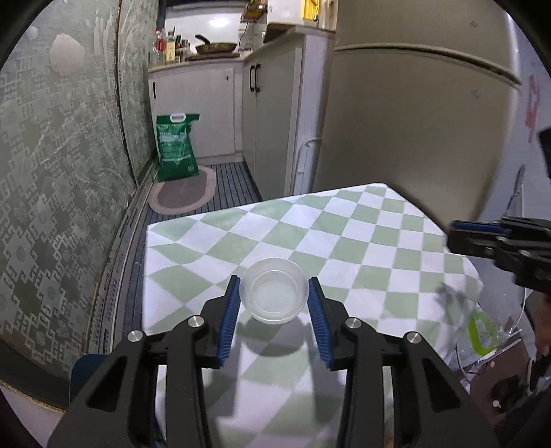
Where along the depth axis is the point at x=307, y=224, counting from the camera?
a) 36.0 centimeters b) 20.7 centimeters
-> b)
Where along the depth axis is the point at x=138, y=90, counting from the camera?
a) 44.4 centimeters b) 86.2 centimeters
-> b)
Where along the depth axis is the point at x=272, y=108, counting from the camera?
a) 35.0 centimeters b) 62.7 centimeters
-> b)
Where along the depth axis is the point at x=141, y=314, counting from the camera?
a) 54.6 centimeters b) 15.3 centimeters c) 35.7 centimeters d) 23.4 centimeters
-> a)
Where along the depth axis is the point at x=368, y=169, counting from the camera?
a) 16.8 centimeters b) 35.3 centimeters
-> b)
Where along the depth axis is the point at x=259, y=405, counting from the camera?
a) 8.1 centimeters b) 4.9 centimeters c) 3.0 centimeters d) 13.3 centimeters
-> a)
